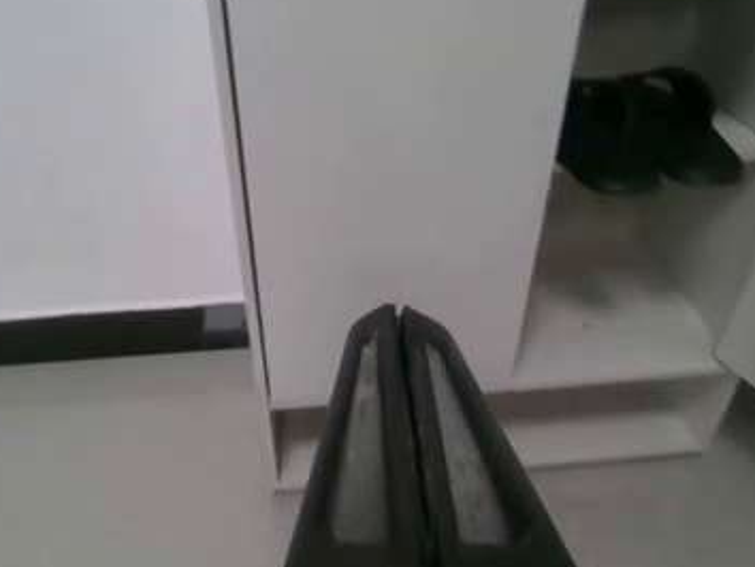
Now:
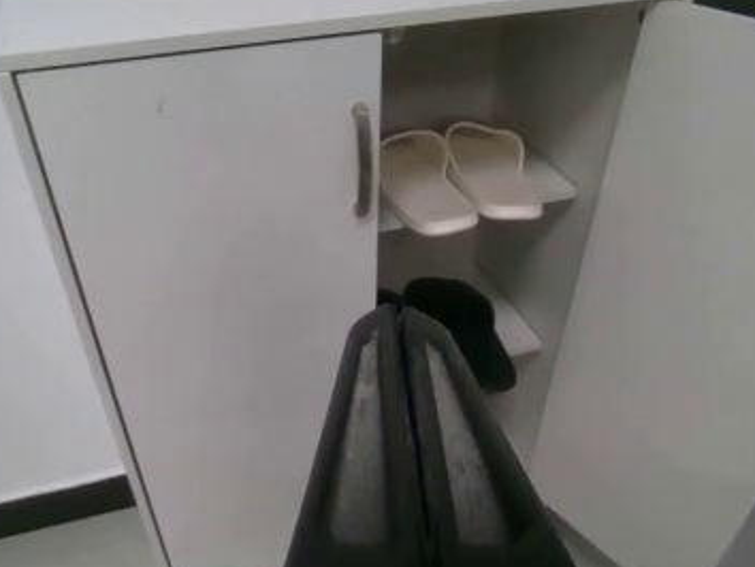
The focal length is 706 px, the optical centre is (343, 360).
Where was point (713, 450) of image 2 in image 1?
out of view
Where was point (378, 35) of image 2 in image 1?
out of view
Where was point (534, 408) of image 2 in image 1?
[748, 245]
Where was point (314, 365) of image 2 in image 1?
[495, 56]
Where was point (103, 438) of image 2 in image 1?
[210, 251]
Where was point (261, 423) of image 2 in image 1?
[412, 141]
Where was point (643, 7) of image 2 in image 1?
out of view
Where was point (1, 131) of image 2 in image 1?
out of view
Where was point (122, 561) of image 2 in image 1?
[212, 398]
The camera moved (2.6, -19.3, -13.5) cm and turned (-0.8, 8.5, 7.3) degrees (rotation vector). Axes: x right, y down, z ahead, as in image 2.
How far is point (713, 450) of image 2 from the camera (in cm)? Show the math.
In image 1: out of view, so can't triangulate
Depth by eye ~ 55.8 cm
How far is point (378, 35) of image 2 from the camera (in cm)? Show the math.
In image 1: out of view, so can't triangulate
Depth by eye ~ 39.9 cm
